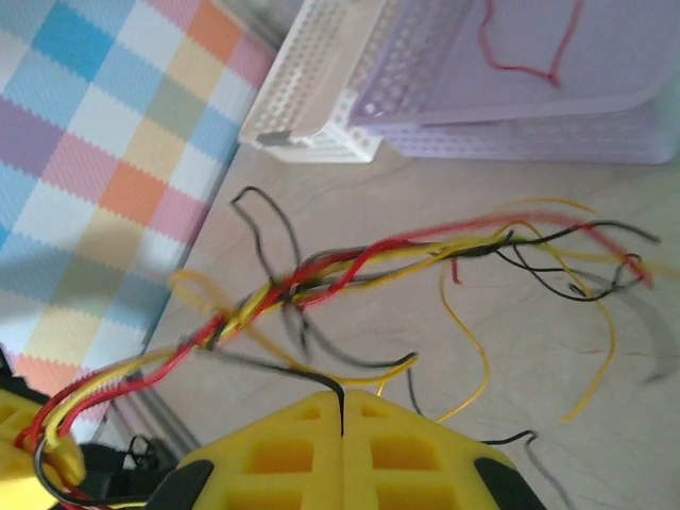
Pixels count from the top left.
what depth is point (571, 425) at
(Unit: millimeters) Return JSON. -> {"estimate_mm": 248}
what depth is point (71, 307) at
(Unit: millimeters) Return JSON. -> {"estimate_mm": 685}
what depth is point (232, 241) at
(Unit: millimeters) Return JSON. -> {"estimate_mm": 652}
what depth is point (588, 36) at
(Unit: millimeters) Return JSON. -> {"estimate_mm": 341}
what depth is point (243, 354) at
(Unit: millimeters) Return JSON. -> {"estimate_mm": 514}
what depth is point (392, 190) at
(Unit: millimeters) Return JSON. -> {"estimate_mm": 439}
